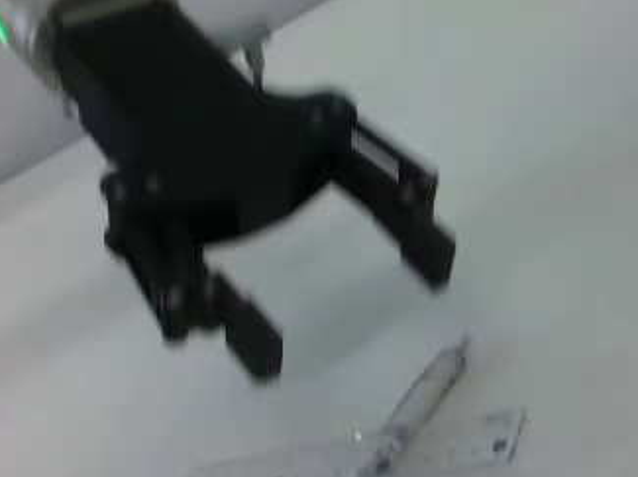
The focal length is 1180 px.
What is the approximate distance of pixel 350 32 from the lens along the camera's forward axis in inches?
34.05

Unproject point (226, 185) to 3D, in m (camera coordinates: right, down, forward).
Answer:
(-0.031, -0.018, 0.408)

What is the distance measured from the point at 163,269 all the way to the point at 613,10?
0.407 m

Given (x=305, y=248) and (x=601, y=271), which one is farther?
(x=305, y=248)

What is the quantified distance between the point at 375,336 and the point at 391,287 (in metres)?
0.035

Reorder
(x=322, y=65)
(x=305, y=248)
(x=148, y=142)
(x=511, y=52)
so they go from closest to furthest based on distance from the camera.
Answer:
(x=148, y=142)
(x=305, y=248)
(x=511, y=52)
(x=322, y=65)

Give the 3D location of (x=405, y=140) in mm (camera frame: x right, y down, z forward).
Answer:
(50, -57, 687)

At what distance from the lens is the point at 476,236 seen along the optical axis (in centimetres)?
56.9

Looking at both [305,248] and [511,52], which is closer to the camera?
[305,248]

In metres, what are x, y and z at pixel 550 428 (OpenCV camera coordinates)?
(0.086, 0.071, 0.439)

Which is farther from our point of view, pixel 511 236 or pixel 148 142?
pixel 511 236

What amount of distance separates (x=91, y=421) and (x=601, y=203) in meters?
0.264

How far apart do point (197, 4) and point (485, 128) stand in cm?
35.7

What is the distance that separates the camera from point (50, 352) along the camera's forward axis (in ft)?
2.166

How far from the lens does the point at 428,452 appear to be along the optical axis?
1.424 feet

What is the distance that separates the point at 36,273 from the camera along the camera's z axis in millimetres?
753

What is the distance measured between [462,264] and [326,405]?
9.8 cm

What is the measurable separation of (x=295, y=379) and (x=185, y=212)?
150mm

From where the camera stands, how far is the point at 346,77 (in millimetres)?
799

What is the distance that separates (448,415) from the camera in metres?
0.472

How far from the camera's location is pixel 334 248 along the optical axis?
2.032 feet

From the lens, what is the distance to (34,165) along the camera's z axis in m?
0.935

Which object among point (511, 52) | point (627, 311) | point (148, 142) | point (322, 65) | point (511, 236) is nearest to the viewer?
point (148, 142)
